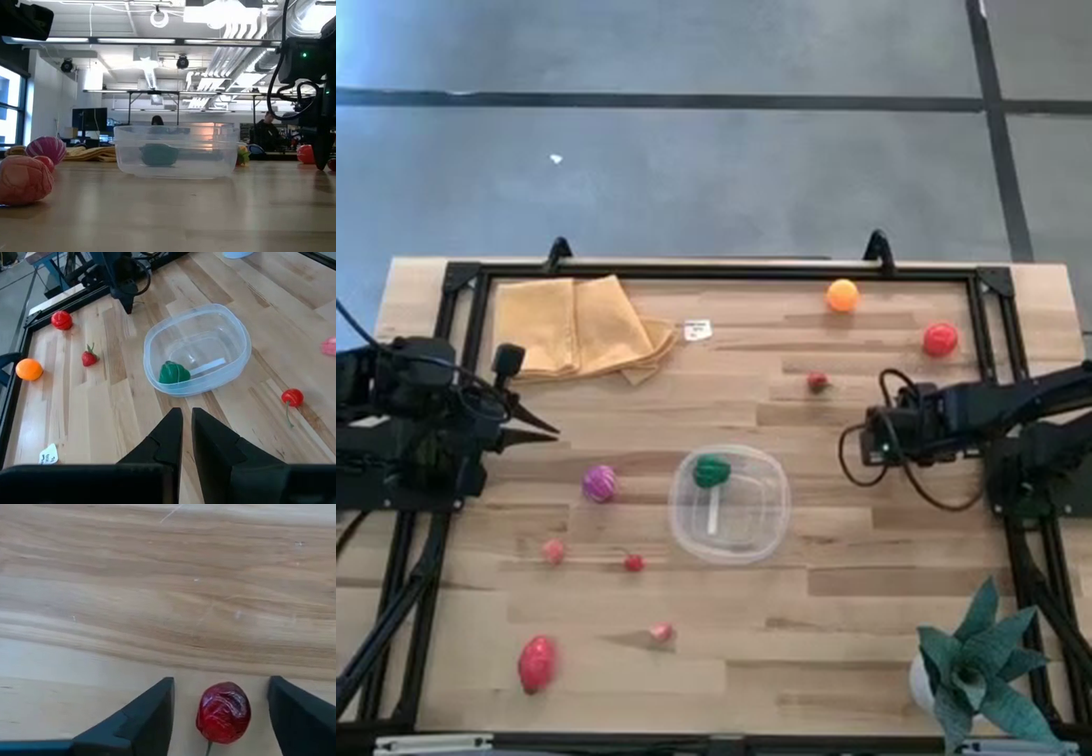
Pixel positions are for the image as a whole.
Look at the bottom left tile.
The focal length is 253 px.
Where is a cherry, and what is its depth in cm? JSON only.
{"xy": [223, 712], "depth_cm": 9.6}
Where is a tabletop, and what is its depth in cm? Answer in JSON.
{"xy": [179, 597], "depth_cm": 10.2}
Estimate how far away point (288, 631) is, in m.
0.102
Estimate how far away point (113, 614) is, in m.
0.105
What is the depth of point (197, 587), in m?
0.101
